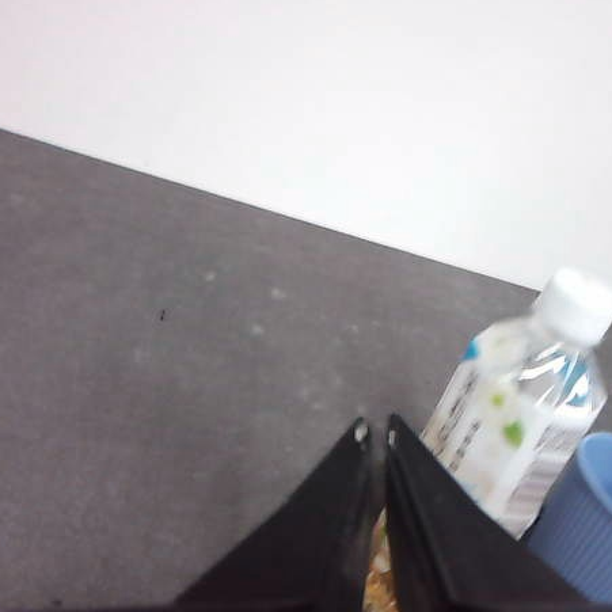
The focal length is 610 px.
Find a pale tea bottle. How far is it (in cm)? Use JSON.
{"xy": [521, 395], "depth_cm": 25.4}
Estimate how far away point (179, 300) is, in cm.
52.7
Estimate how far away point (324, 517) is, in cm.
8.4
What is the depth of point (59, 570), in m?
0.298
